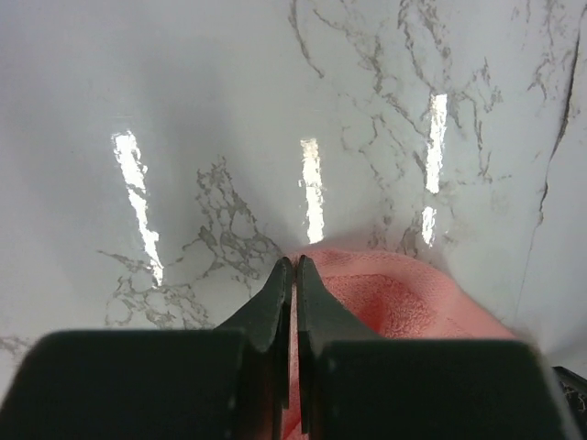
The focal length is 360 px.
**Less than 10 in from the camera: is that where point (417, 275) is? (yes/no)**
Yes

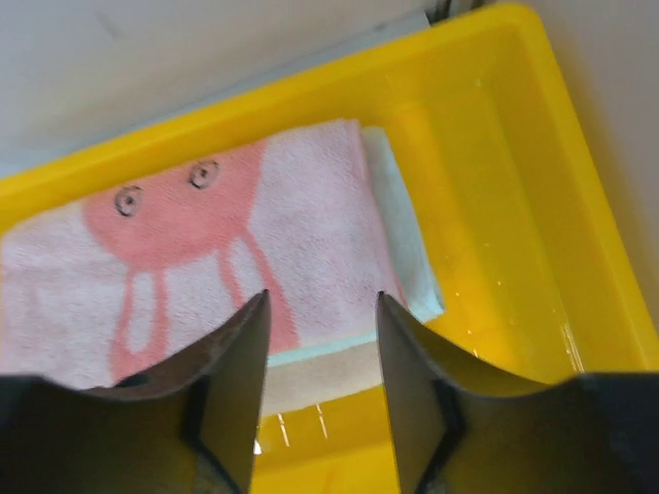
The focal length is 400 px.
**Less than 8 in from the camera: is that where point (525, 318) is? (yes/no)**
No

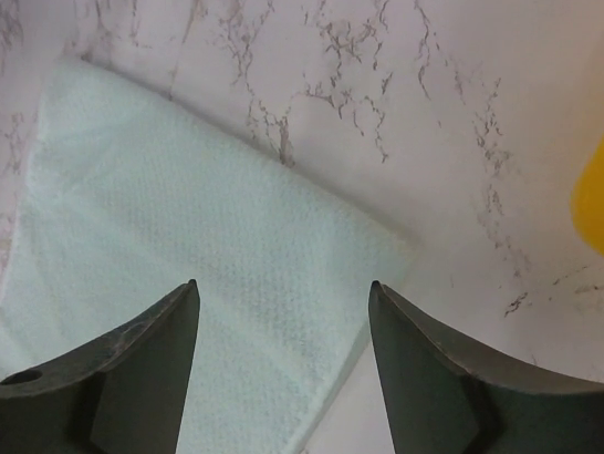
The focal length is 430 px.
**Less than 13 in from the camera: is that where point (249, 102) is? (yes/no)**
Yes

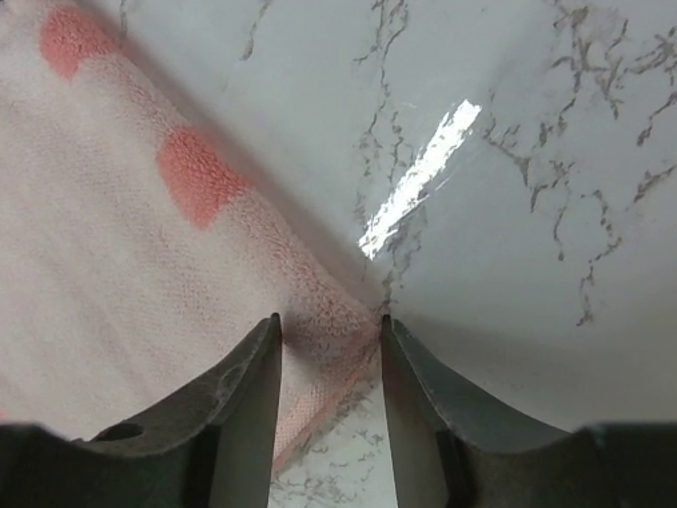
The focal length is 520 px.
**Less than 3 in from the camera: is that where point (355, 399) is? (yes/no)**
No

